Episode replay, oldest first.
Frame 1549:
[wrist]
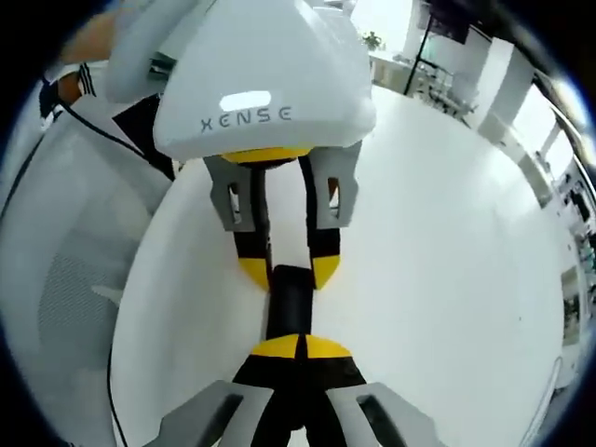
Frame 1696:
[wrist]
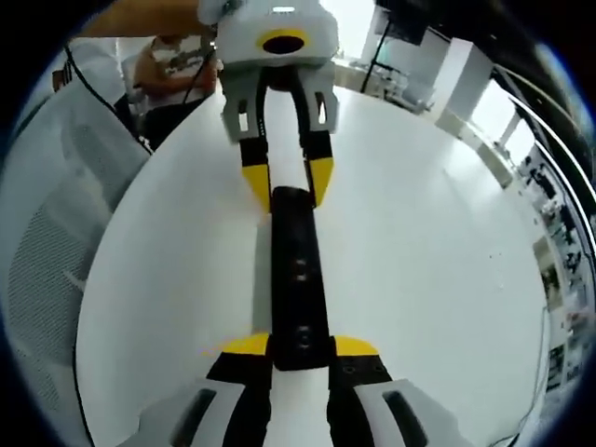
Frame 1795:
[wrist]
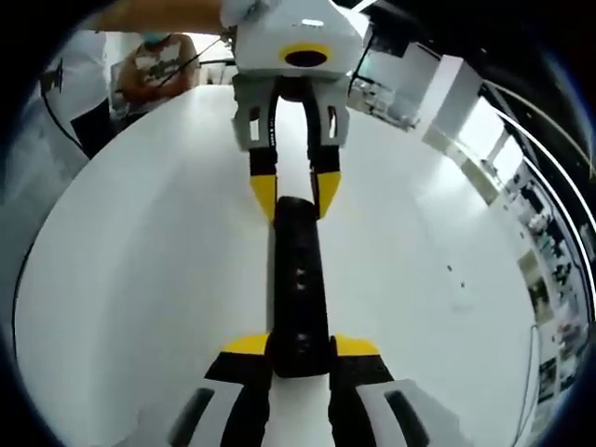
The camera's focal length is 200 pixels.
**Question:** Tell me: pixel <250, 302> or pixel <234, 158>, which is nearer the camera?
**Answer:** pixel <250, 302>

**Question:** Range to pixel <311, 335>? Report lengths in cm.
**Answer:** 10.5 centimetres or so.

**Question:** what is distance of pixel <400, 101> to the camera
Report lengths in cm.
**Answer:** It's about 215.0 centimetres away.

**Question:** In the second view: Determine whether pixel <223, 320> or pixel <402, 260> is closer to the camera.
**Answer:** Pixel <223, 320>, it seems.

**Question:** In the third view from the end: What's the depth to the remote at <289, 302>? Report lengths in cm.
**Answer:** Around 15.6 centimetres.

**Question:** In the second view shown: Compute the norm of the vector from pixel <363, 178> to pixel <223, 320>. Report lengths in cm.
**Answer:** About 24.3 centimetres.

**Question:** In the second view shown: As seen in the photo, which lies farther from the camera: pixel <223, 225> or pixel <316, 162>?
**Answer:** Pixel <223, 225> is further.

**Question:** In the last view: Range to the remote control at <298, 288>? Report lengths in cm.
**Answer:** It's roughly 12.1 centimetres from the lens.

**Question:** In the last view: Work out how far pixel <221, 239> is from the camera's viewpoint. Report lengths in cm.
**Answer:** 16.2 centimetres or so.

